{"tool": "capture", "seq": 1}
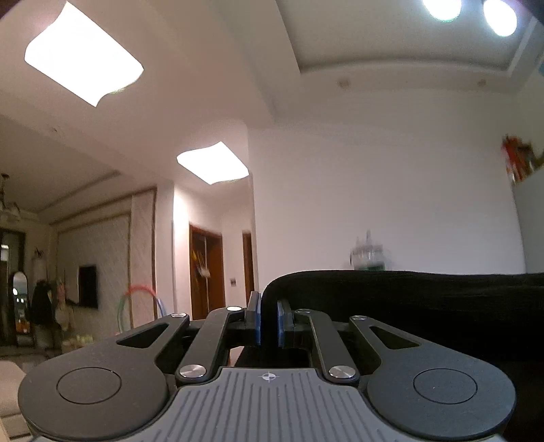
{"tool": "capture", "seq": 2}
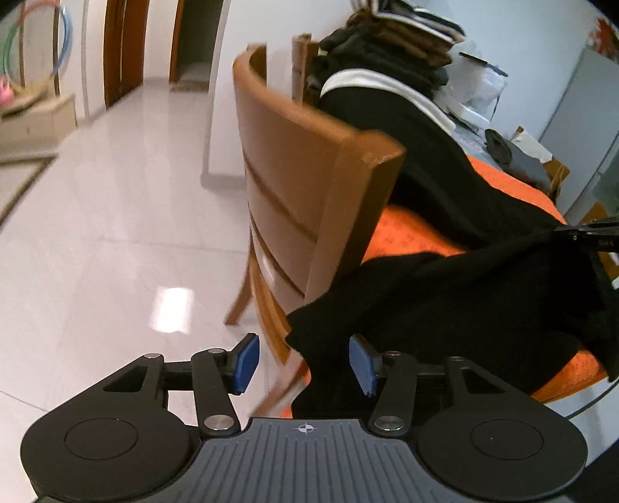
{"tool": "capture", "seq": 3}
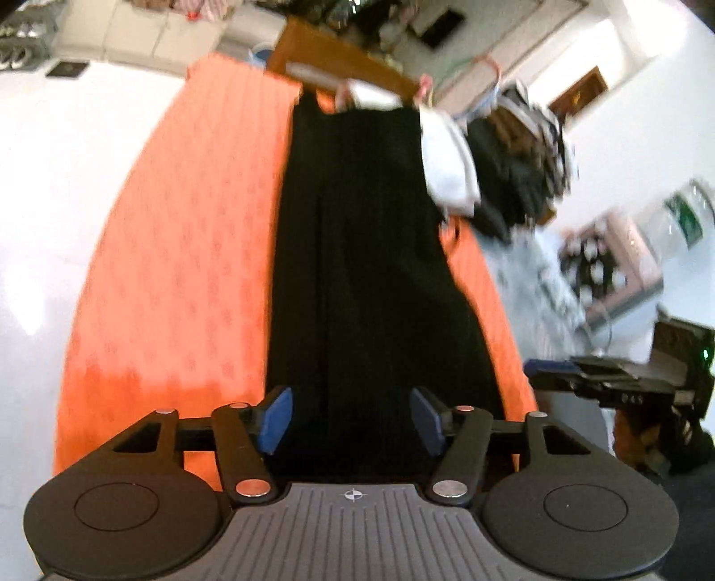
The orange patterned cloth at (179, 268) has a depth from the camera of 0.24 meters.
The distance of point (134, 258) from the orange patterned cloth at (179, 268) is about 0.04 meters.
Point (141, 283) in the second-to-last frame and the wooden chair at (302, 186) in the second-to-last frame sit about 1.03 meters from each other.
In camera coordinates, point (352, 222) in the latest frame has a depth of 0.36 meters.
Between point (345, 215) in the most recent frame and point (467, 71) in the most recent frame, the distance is 3.38 meters.
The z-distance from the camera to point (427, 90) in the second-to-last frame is 0.49 meters.
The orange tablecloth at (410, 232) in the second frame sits 0.32 meters from the camera.
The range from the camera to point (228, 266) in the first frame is 3.89 meters.
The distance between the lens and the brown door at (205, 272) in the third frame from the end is 3.71 meters.
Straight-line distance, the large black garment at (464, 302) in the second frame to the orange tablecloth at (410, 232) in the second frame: 0.11 meters.
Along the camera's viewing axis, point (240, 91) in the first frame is 1.44 meters out.
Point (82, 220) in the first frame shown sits 3.51 meters from the camera.
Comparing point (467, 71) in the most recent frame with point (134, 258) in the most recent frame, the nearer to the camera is point (134, 258) in the most recent frame.
